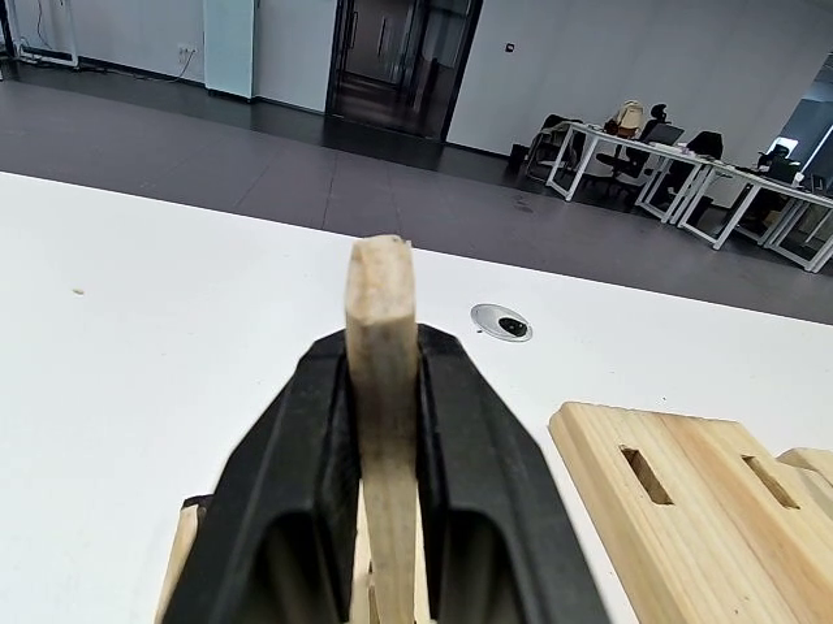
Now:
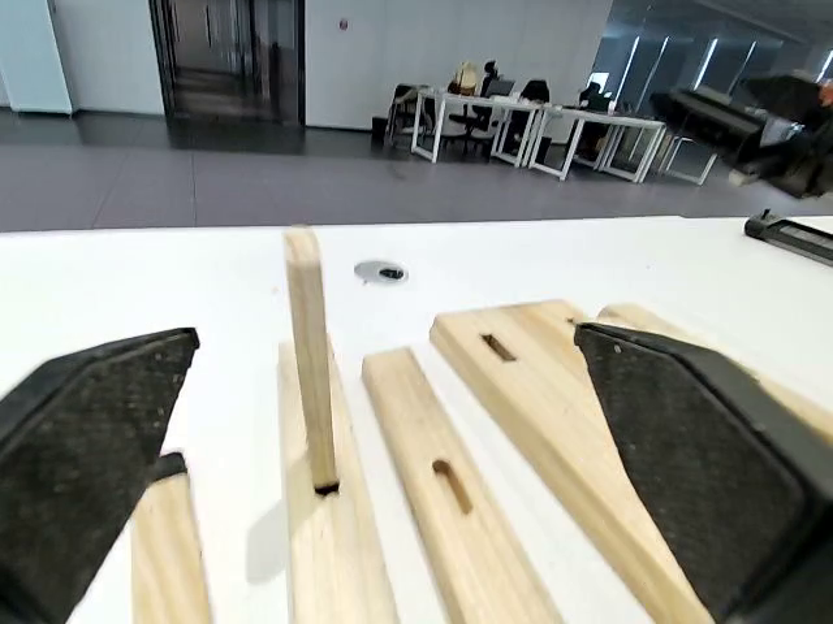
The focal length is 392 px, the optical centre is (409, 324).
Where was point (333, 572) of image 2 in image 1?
out of view
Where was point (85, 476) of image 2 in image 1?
on the gripper
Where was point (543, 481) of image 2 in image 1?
out of view
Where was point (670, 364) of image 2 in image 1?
on the gripper
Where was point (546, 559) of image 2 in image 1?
out of view
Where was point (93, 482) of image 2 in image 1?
on the gripper
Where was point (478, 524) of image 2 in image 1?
out of view
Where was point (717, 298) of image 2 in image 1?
out of view
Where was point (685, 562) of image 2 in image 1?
on the gripper
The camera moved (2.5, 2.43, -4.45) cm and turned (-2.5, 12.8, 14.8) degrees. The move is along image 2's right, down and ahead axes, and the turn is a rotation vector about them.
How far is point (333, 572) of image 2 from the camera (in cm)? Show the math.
In image 1: out of view, so can't triangulate
Depth by eye: about 14.1 cm
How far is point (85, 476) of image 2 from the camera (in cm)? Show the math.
In image 1: it moves with the camera, so can't triangulate
Depth by eye: about 6.4 cm
